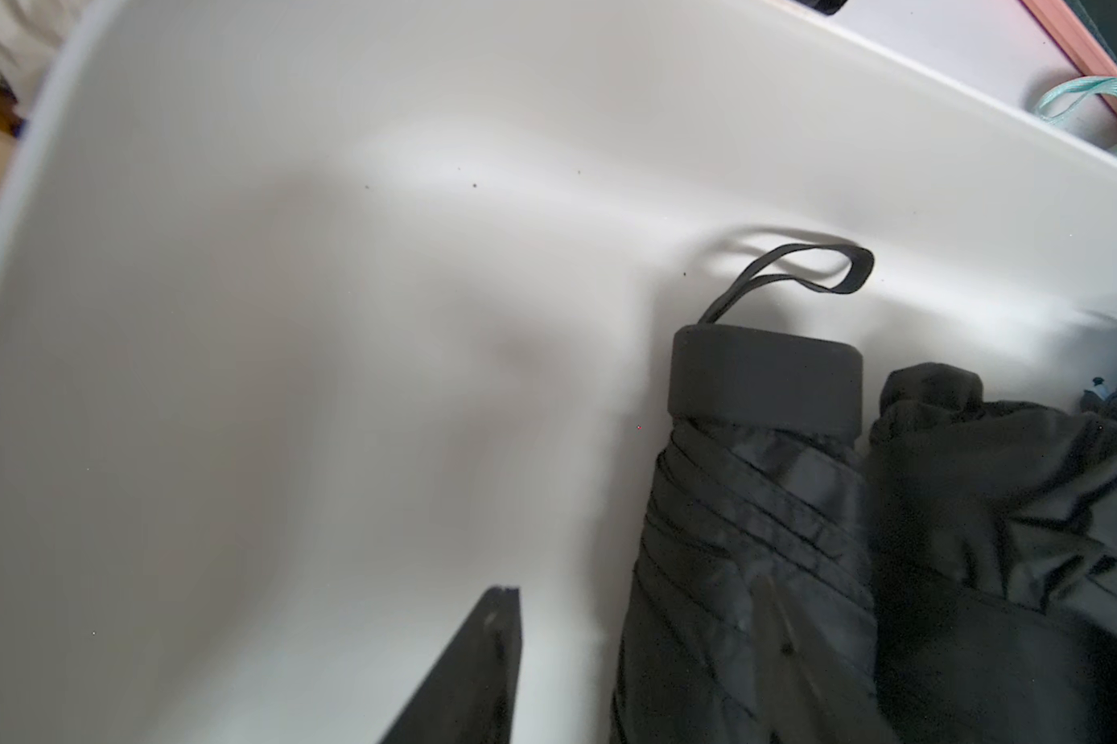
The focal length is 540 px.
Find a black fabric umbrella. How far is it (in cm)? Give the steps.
Location: (757, 510)
Edges: (646, 512), (866, 528)
Span in the image = sqrt((866 - 646)^2 + (528 - 512)^2) = 221 px
Real span: about 5.4 cm
Depth = focal length * real span / span in the image = 540 * 5.4 / 221 = 13.2 cm
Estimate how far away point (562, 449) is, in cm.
14.8
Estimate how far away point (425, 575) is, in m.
0.132
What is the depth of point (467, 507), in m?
0.138
